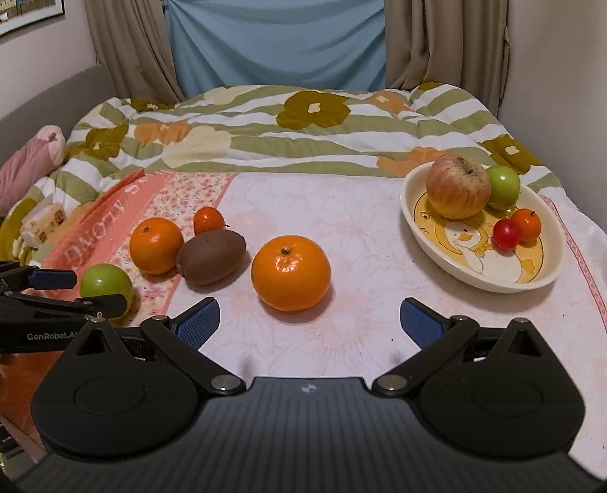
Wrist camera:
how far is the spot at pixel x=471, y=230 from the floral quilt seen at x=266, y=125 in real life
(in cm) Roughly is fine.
79 centimeters
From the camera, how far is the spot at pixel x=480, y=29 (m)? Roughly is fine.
0.88 meters
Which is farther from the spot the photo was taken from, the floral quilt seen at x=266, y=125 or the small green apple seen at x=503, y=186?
The floral quilt
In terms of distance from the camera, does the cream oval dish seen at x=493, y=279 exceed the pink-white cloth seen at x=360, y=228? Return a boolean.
False
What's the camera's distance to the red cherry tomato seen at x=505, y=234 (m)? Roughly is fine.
0.23 meters
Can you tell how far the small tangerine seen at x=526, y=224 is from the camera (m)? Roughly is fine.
0.23 meters
